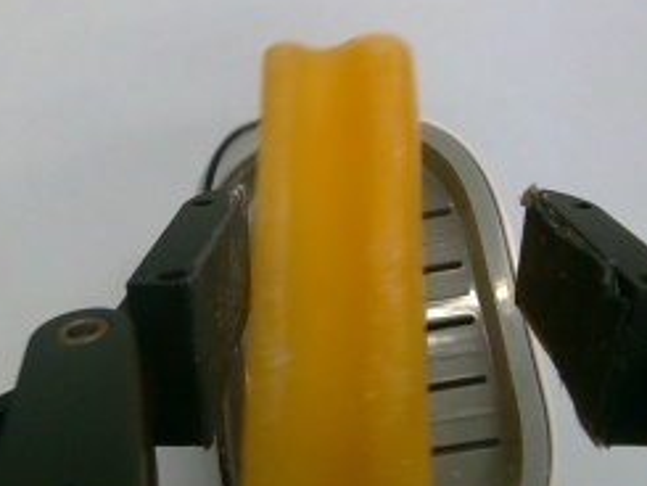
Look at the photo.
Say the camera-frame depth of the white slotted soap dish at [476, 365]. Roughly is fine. 15 centimeters.
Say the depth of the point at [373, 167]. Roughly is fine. 11 centimeters.
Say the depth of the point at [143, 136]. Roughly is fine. 22 centimeters.
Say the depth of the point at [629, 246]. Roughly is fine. 8 centimeters.
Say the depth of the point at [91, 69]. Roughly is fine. 22 centimeters.
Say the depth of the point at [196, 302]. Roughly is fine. 8 centimeters.
